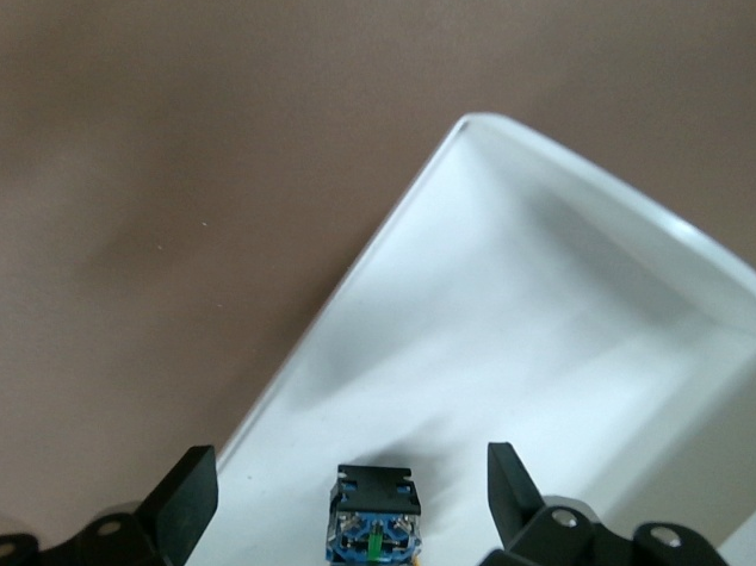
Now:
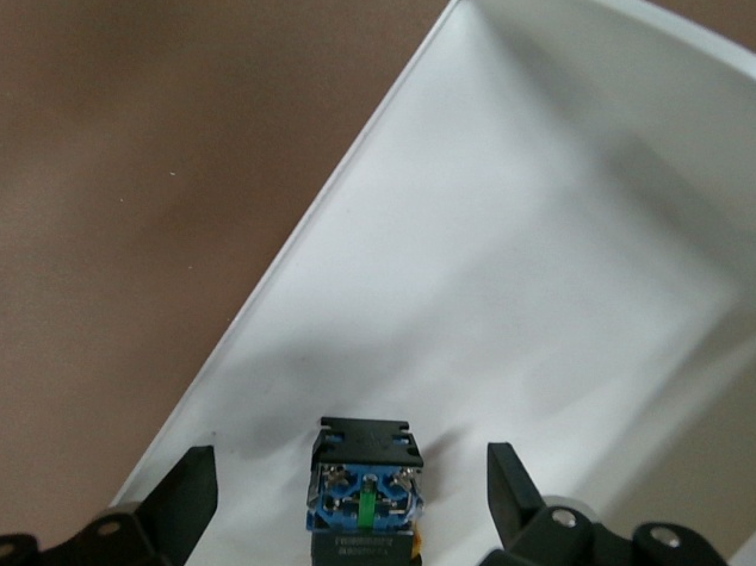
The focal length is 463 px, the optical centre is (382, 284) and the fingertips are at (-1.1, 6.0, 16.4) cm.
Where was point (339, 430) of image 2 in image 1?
[352, 479]
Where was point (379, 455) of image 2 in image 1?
[385, 504]
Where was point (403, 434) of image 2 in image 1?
[406, 482]
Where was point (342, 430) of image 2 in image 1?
[355, 479]
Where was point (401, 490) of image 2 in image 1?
[402, 532]
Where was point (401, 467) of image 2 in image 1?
[403, 514]
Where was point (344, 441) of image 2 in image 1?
[356, 489]
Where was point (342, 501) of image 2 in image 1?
[355, 540]
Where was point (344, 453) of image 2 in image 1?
[356, 502]
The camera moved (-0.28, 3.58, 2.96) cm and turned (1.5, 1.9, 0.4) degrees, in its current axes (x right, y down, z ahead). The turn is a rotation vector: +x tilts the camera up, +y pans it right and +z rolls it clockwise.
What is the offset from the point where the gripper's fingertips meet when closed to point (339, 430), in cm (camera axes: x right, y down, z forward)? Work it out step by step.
Same point in image 1: (352, 479)
Lens distortion: small
Corrected for the turn = (352, 479) rotated by (-1.5, -1.9, -0.4) degrees = (338, 494)
Parallax in y = 494 - 430 = 64 px
Pixels from centre = 494 - 284 = 210 px
Depth = (focal length · move down - pixels from centre · move ahead) / parallax = (463 · 3.58 - 210 · 2.96) / 64 = (1657.54 - 621.6) / 64 = 1035.94 / 64 = 16.2 cm
Right of the camera = (x - centre x) · depth / focal length = (339 - 382) · 16.2 / 463 = -1.5 cm
Down from the camera = (y - centre y) · depth / focal length = (430 - 284) · 16.2 / 463 = 5.1 cm
Offset = (right, down, depth) - fingertips = (-1.5, 5.1, 16.2) - (-1.1, 6.0, 16.4) = (-0.4, -0.9, -0.2) cm
Would the fingertips close on that exact spot? yes
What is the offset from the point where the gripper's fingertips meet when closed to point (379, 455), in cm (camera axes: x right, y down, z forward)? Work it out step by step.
Same point in image 1: (385, 504)
Lens distortion: small
Corrected for the turn = (385, 504) rotated by (-1.5, -1.9, -0.4) degrees = (371, 519)
Parallax in y = 519 - 455 = 64 px
Pixels from centre = 519 - 284 = 235 px
Depth = (focal length · move down - pixels from centre · move ahead) / parallax = (463 · 3.58 - 235 · 2.96) / 64 = (1657.54 - 695.6) / 64 = 961.94 / 64 = 15.0 cm
Right of the camera = (x - centre x) · depth / focal length = (379 - 382) · 15.0 / 463 = -0.1 cm
Down from the camera = (y - centre y) · depth / focal length = (455 - 284) · 15.0 / 463 = 5.5 cm
Offset = (right, down, depth) - fingertips = (-0.1, 5.5, 15.0) - (-1.1, 6.0, 16.4) = (1.0, -0.5, -1.4) cm
Would the fingertips close on that exact spot? yes
